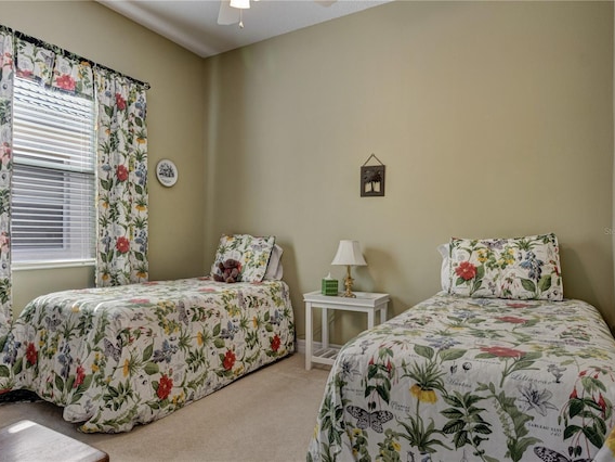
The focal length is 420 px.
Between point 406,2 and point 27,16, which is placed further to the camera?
point 406,2

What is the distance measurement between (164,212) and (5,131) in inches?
55.8

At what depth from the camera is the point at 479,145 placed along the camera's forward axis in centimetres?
297

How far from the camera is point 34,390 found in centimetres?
241

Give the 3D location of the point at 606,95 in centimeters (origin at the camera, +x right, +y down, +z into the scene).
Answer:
(183, -83, 261)

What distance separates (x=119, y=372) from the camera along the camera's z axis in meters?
2.15

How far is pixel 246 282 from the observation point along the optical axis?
348 cm

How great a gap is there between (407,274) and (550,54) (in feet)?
5.76

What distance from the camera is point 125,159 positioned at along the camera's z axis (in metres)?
3.31

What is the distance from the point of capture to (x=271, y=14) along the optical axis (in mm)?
3437

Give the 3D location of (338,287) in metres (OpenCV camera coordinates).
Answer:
(0.25, 0.46, 3.39)

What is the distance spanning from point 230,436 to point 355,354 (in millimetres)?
1040

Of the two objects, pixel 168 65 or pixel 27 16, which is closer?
pixel 27 16

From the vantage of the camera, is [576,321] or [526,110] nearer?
[576,321]

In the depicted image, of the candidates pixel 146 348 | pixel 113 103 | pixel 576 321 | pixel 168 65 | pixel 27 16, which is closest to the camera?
pixel 576 321

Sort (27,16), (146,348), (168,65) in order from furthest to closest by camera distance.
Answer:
1. (168,65)
2. (27,16)
3. (146,348)

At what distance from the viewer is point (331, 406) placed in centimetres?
149

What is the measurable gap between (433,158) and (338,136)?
826mm

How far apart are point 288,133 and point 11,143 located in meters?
2.08

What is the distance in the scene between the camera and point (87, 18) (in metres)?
3.11

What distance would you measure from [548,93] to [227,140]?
2.69 metres

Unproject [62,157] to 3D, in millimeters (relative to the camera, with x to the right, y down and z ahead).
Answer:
(-1798, -536, 3016)

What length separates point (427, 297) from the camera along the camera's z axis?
3.13 m
